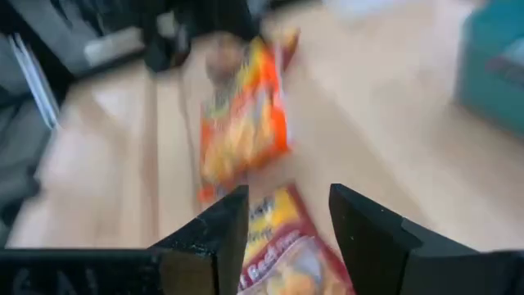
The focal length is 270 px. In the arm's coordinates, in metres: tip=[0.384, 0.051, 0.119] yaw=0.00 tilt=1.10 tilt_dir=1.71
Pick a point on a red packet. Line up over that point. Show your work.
Red packet: at (286, 258)
Spot straight below the gripper: (323, 279)
Offset right in the picture ≈ -0.024 m
Offset up in the picture ≈ 0.012 m
Picture right, in the arm's axes = (cos(yaw), sin(yaw)) = (cos(0.00), sin(0.00)) = (1.000, 0.000)
Picture up, in the arm's axes = (-sin(yaw), cos(yaw)) = (0.000, 1.000)
Move = offset right · picture right + offset up · picture up = -0.024 · (1.000, 0.000) + 0.012 · (0.000, 1.000) = (-0.024, 0.012) m
New position = tip + move = (0.384, 0.051) + (-0.024, 0.012) = (0.360, 0.063) m
Distance to move = √((-0.024)² + 0.012²) = 0.027 m
Lined up to begin with (within 0.02 m)? 0.027 ≥ 0.02, so no
